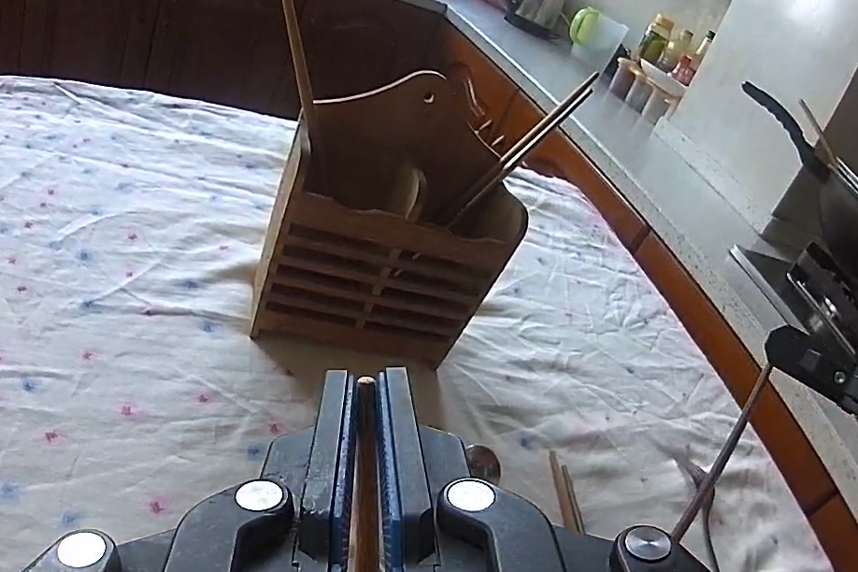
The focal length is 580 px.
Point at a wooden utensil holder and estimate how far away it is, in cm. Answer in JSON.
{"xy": [348, 272], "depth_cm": 35.1}
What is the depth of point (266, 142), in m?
0.579
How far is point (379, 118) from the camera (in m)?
0.359
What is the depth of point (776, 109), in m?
0.691
